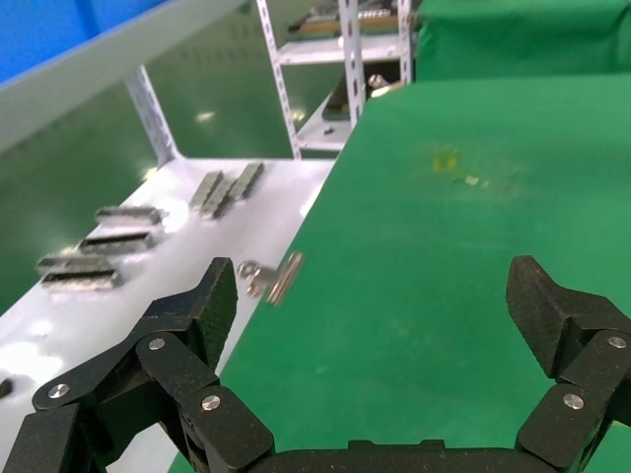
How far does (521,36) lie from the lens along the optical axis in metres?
1.12

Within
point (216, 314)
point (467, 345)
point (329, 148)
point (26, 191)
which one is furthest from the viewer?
point (26, 191)

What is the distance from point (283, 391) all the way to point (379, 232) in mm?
215

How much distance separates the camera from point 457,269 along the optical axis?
16.82 inches

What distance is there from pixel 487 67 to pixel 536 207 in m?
0.88

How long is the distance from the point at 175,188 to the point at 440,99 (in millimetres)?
529

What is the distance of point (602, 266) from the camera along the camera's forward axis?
39.8 cm

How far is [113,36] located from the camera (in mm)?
268

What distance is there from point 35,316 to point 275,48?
1.09 meters

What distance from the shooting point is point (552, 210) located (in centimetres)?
47.0

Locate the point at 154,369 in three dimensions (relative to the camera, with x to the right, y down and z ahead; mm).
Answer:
(-37, 31, 101)

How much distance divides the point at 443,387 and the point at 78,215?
2.38 m

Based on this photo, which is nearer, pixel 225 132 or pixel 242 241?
pixel 242 241

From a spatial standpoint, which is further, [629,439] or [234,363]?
[234,363]

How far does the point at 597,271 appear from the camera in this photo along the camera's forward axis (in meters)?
0.40

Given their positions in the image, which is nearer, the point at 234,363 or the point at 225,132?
the point at 234,363

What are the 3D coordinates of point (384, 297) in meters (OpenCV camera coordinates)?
(0.068, 0.059, 0.417)

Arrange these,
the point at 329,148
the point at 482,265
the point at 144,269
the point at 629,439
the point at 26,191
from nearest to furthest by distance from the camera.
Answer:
the point at 629,439
the point at 482,265
the point at 144,269
the point at 329,148
the point at 26,191

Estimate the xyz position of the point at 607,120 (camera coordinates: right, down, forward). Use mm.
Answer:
(424, -168, 596)

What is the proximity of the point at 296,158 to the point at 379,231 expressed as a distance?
121.7 cm

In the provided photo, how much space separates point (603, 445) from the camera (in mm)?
278

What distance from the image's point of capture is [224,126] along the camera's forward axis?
9.259ft

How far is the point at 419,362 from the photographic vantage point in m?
0.35
